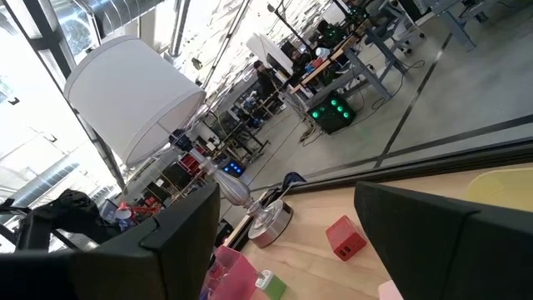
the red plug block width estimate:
45 mm
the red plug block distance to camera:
393 mm
